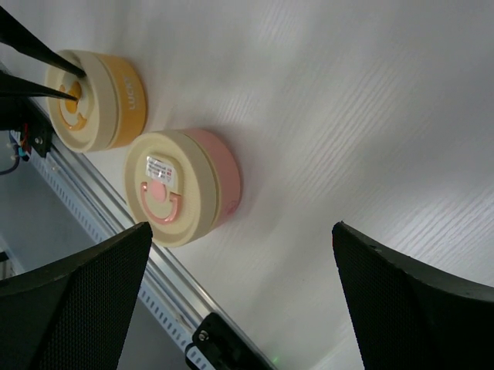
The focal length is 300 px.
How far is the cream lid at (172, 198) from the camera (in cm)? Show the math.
Actual size ≈ 10.9 cm
Edge pixels: (161, 132), (180, 245)
Apparent size = √((180 - 161)² + (245 - 132)²) = 115 px
Distance = focal length · actual size / apparent size = 300 · 10.9 / 115 = 28.4 cm
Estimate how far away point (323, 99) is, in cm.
25.1
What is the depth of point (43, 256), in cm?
67.0
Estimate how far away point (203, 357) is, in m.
0.43
